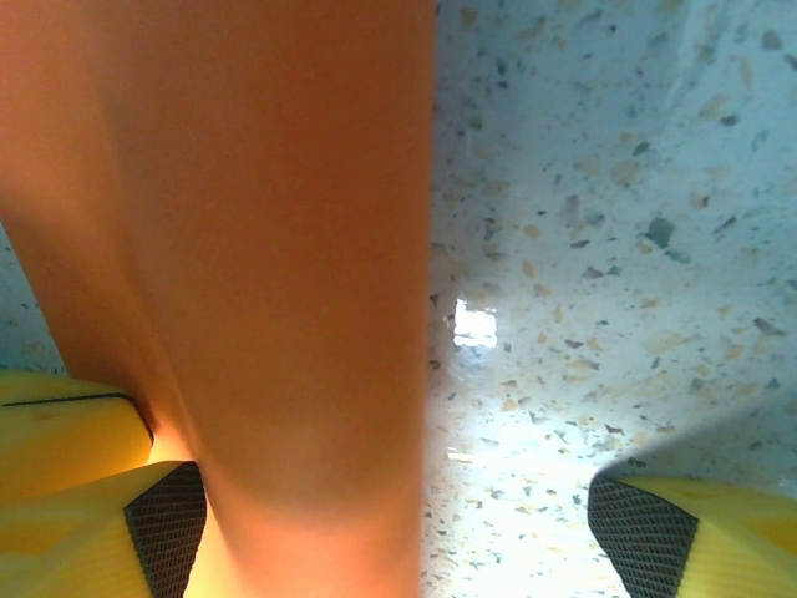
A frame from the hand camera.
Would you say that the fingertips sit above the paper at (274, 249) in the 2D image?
no

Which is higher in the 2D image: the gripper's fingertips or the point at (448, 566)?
the gripper's fingertips

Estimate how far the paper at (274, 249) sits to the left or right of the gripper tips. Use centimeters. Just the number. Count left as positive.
2.0

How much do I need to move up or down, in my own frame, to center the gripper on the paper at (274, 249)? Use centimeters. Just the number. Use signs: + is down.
-4.8

